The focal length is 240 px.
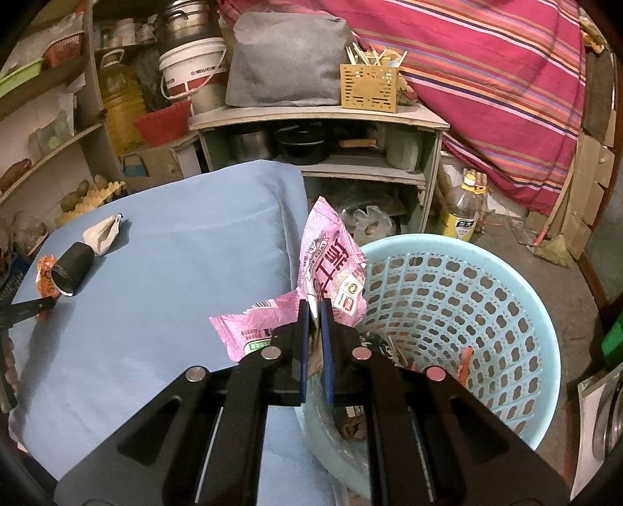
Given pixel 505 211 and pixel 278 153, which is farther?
pixel 505 211

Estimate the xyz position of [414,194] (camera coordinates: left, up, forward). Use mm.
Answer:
(-371, 193, 795)

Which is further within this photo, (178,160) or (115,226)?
(178,160)

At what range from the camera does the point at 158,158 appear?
620 mm

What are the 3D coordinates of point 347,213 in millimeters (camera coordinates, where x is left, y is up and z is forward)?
(-130, 124, 859)

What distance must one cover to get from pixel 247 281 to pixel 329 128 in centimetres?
67.4

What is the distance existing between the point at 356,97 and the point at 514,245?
1081mm

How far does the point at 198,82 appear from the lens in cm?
69.1

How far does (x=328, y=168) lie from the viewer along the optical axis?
741 millimetres

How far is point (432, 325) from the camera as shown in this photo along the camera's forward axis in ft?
0.967

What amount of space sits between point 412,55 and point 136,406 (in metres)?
1.106

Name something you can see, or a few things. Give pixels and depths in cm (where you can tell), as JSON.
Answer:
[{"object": "oil bottle", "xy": [463, 210], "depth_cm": 80.6}, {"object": "light blue perforated basket", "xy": [486, 303], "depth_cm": 22.1}, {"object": "pink snack wrapper", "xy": [331, 268], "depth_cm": 13.0}, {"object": "cup", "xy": [74, 268]}]

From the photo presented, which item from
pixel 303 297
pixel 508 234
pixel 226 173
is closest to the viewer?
pixel 303 297

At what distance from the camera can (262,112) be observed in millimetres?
623

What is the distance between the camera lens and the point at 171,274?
0.243 metres

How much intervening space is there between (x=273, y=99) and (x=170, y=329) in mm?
739

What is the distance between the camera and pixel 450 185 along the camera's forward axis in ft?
2.920

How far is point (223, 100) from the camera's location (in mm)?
810
